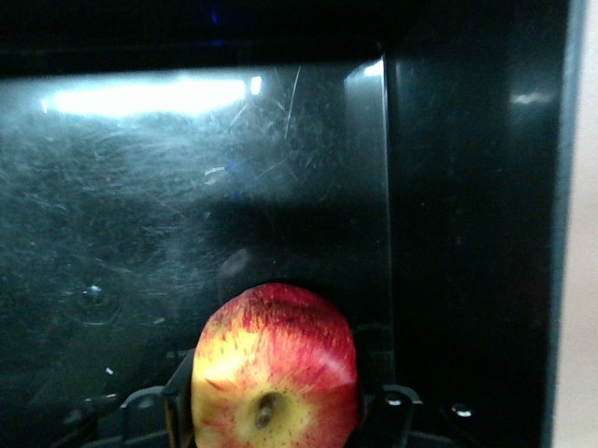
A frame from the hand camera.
need distance the shallow rectangular black plastic box located at [466, 187] to pixel [92, 302]

Roughly 6.8 inches.

At what distance from the camera does pixel [216, 272] appear?

7.1 inches, roughly.

Is the shallow rectangular black plastic box located at [466, 187] nearer the camera than pixel [380, 327], or is it the reverse?

It looks like the shallow rectangular black plastic box located at [466, 187] is nearer.

From the camera, how far is the small round red-and-yellow apple located at [277, 374]?

Close to 4.8 inches.

How far apart, point to point, are pixel [465, 71] and pixel [216, 272]?

The distance is about 5.3 inches.

the depth at pixel [92, 302]?

Its depth is about 6.8 inches.

I'd like to know the distance between the small round red-and-yellow apple located at [277, 374] and pixel [380, 327].

About 3.6 inches, straight-line.

Of pixel [52, 246] and pixel [465, 71], which lies nearer to the camera?

It's pixel [465, 71].

